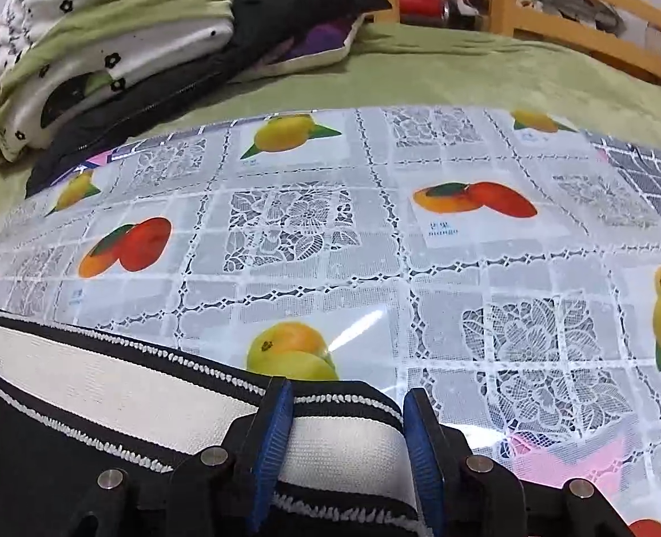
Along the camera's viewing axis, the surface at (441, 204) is twenty-one centimetres out.
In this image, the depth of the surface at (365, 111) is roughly thirty-two centimetres.
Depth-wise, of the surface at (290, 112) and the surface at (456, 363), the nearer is the surface at (456, 363).
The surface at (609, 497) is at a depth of nine centimetres.
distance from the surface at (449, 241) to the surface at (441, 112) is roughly eighteen centimetres
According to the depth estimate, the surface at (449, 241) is nineteen centimetres from the camera.
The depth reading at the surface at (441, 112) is thirty centimetres.
